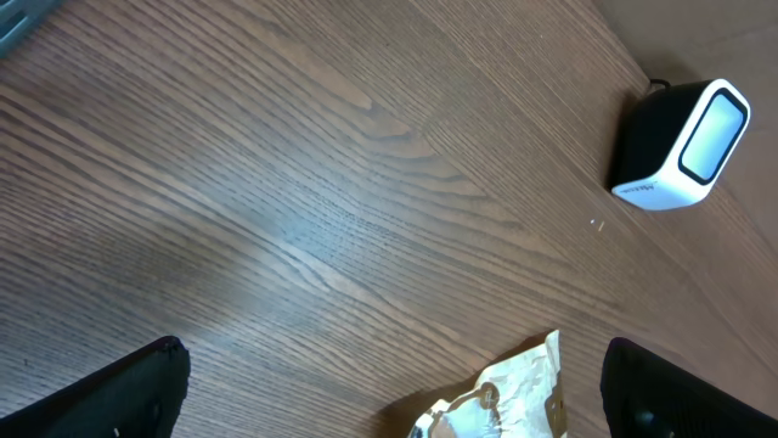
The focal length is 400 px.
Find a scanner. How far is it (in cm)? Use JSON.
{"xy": [681, 144], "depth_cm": 37.4}
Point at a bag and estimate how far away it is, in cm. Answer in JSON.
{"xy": [505, 396], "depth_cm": 34.7}
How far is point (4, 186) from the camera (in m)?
0.199
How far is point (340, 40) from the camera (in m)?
0.284
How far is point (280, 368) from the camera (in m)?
0.266
